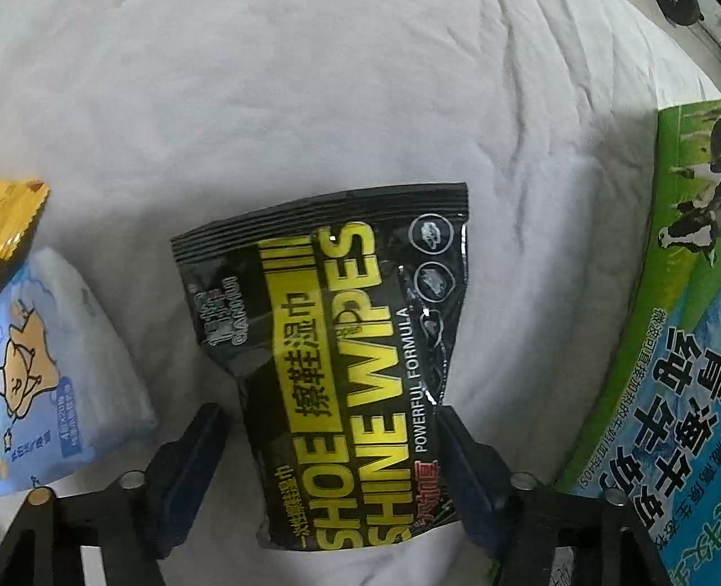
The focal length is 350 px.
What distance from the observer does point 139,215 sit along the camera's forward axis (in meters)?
0.096

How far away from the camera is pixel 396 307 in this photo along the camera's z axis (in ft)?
0.293

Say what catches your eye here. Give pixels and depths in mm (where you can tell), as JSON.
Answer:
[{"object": "pack", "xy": [42, 371]}, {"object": "sheet", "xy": [273, 77], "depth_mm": 97}]

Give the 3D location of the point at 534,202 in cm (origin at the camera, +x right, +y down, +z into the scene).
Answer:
(6.5, -3.4, 11.8)

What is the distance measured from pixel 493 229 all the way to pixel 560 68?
0.293 ft

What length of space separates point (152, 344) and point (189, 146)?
0.066 m

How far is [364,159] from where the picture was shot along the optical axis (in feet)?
0.344

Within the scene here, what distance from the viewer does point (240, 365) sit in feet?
0.301

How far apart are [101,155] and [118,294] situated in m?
0.050

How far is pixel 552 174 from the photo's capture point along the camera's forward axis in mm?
118

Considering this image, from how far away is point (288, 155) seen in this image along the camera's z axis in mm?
101

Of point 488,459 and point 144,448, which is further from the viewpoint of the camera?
point 144,448

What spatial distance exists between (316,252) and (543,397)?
10.8cm

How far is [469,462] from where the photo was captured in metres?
0.080

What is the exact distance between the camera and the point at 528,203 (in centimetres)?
11.7

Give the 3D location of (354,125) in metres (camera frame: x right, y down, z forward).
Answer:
(-0.001, -0.053, 0.103)

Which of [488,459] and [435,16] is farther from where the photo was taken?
[435,16]
